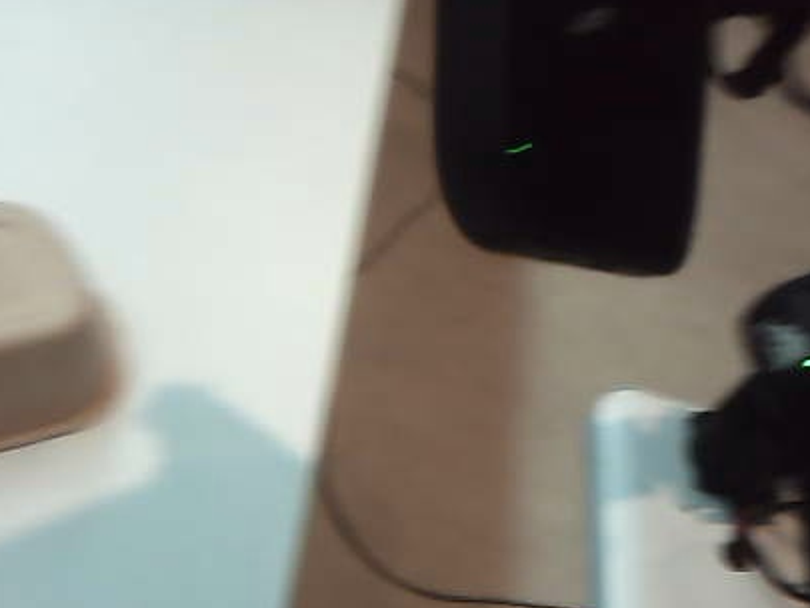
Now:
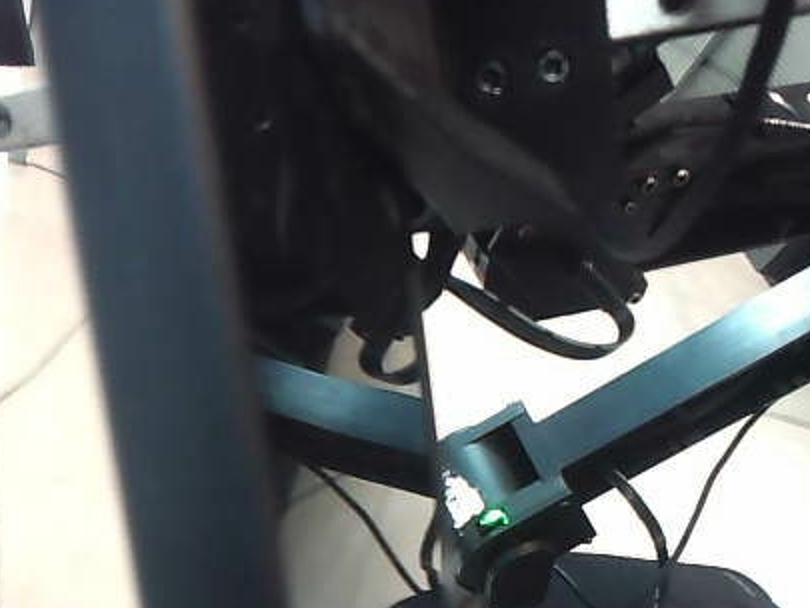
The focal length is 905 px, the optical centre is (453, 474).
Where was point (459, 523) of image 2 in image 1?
[781, 366]
